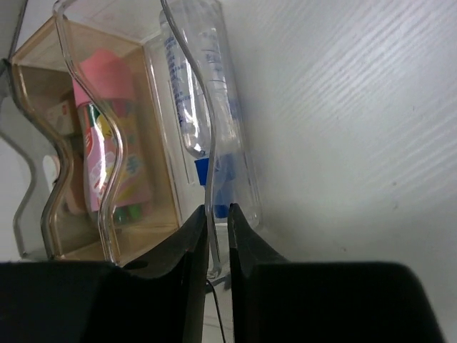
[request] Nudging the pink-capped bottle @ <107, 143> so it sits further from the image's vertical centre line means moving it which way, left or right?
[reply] left
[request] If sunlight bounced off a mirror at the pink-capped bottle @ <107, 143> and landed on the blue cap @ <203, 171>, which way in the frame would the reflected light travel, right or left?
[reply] right
